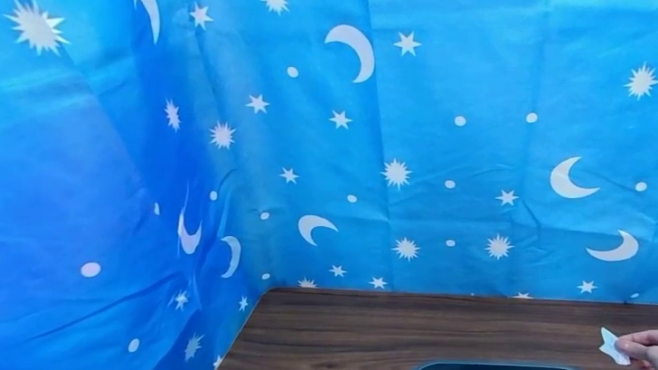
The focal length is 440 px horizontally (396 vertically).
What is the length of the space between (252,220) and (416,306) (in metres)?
0.31

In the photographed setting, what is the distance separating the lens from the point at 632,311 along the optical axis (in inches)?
24.01

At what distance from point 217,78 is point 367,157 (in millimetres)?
219

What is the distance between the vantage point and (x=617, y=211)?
0.54 meters

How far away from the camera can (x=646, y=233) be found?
21.20 inches

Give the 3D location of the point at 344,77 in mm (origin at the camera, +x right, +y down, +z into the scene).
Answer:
(22, -150, 583)

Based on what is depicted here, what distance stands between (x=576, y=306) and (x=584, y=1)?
0.51 m

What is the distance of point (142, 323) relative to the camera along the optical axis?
49.5 centimetres

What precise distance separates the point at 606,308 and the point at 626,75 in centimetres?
41.5

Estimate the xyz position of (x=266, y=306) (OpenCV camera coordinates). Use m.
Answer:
(-0.107, 0.238, 0.812)

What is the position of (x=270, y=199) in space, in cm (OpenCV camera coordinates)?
(-8.7, 2.7, 73.2)

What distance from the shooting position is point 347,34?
1.811ft

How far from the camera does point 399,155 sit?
2.011 ft

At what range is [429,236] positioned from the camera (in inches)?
26.67

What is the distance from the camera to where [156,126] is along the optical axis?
1.710 ft

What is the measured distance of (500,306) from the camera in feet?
2.24
